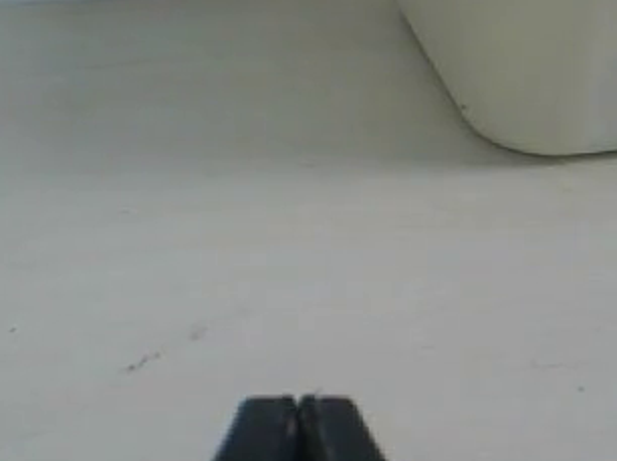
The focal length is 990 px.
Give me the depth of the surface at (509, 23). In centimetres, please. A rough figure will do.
That's 45 cm.
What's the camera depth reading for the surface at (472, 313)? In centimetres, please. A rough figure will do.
I'd estimate 40 cm.
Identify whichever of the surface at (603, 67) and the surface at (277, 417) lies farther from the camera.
The more distant is the surface at (603, 67).
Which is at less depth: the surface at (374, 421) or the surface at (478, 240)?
It looks like the surface at (374, 421) is nearer.
